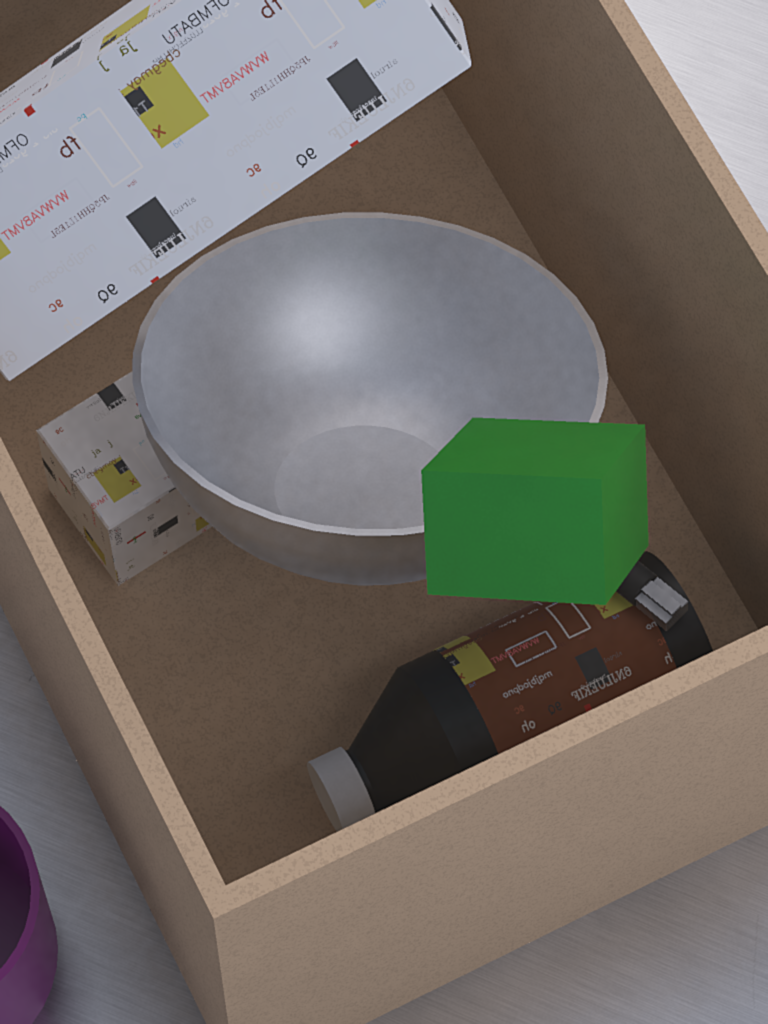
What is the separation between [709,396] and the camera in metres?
1.174

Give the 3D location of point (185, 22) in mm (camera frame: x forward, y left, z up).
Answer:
(1044, 63, 156)

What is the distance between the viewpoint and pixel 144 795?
1014 millimetres

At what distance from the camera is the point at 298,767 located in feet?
4.004

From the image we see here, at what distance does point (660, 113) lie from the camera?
108.9 cm

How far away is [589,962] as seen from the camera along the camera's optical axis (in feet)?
3.923

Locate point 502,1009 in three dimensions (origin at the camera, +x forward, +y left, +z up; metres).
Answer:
(1.189, -0.043, -0.180)

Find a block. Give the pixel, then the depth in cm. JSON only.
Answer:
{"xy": [535, 510], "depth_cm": 102.4}

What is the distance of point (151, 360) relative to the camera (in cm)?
115.9

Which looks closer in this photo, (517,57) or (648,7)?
(517,57)

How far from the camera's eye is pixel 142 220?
1.066 m

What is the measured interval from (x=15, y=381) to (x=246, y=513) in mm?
216

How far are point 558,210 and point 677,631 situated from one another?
180 mm

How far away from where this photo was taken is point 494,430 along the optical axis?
1.068 meters

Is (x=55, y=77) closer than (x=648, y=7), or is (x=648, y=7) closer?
(x=55, y=77)

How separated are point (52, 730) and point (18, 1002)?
0.391 feet

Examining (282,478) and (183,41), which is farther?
(282,478)

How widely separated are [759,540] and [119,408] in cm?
24.0
